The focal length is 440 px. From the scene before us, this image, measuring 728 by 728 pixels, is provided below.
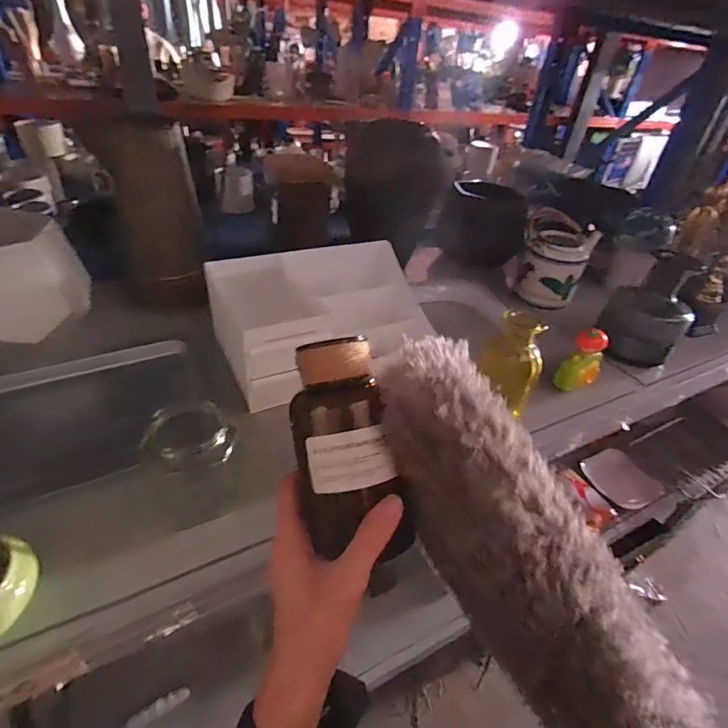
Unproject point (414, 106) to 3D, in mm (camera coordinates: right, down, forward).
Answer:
(267, -1375, 2338)

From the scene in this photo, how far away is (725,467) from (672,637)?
2.157 feet

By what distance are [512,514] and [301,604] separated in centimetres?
15.5

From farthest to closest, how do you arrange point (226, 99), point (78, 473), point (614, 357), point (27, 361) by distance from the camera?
1. point (226, 99)
2. point (614, 357)
3. point (27, 361)
4. point (78, 473)

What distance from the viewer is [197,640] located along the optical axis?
0.859 meters

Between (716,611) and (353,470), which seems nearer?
(353,470)

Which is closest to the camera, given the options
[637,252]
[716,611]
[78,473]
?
[78,473]

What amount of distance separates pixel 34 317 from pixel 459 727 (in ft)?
4.744

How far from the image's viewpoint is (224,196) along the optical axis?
0.921m

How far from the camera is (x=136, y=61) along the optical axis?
174.3 centimetres

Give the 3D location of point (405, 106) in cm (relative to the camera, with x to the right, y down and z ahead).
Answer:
(22.2, -138.8, 236.6)

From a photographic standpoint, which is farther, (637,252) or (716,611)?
(716,611)

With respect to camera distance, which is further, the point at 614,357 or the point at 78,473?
the point at 614,357

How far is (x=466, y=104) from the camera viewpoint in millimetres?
2449

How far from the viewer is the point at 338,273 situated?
652mm

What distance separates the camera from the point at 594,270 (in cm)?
97.2

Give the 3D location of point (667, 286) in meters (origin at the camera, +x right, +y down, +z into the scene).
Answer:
(0.508, -0.130, 0.734)

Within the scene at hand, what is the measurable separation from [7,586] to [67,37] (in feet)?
8.690

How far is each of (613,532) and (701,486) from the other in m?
0.311

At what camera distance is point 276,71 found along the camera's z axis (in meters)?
2.312

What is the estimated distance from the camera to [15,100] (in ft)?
5.737

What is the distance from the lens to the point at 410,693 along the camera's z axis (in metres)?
1.316

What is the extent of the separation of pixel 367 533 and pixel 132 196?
0.564m
